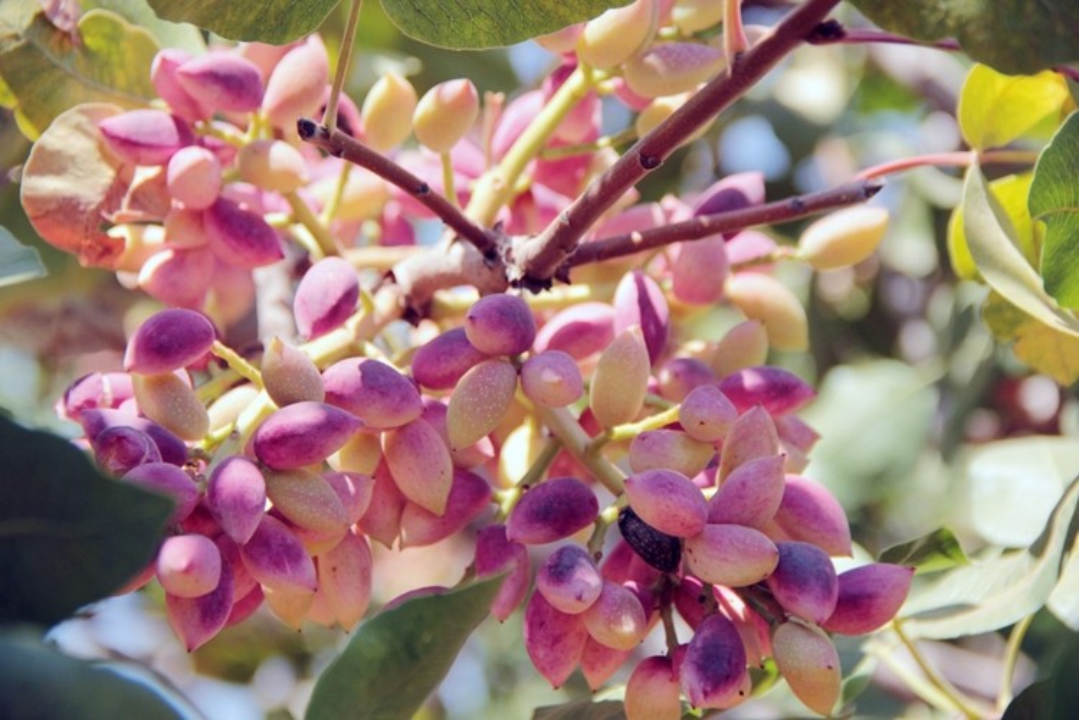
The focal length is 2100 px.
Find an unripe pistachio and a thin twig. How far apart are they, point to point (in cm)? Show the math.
Unripe pistachio: pixel (672, 68), depth ≈ 44.4 cm
Thin twig: pixel (721, 223), depth ≈ 42.2 cm
Offset across the image ≈ 3.5 cm
Depth offset = 44.4 − 42.2 = 2.2 cm
Total distance = √(offset across the image² + depth offset²) = √(3.5² + 2.2²) = 4.1 cm
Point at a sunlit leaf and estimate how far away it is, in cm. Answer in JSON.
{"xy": [1006, 104], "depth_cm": 48.2}
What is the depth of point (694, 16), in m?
0.46
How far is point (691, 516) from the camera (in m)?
0.39
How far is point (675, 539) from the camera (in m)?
0.40
